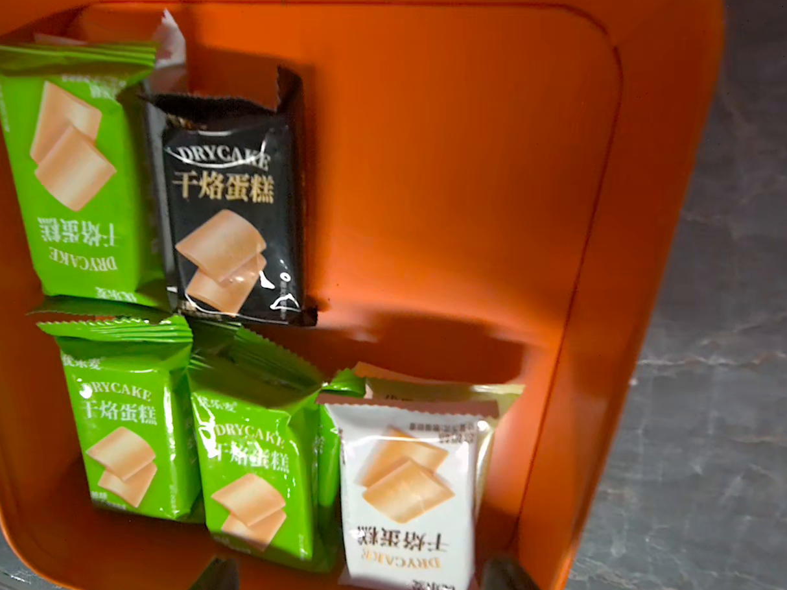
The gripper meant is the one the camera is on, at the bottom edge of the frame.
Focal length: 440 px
<question>What's the camera depth reading for the black packet near (222,141)?
Options: 32 mm | 65 mm | 266 mm | 132 mm</question>
<answer>132 mm</answer>
<question>In the wrist camera image, does the gripper need to move up or down to point straight at the black packet near (222,141)?
Options: up | down</question>
<answer>up</answer>
<question>Must the jaws be moved left so they line up with the black packet near (222,141)?
Options: Yes | No</question>
<answer>Yes</answer>
<question>After a 20 mm push forward along its pointing axis, is the end effector still shy of the white packet near (408,444)?
Options: No | Yes</question>
<answer>Yes</answer>
<question>Right or left: which way to slide the gripper toward the white packet near (408,444)?
Options: left | right</question>
<answer>right</answer>
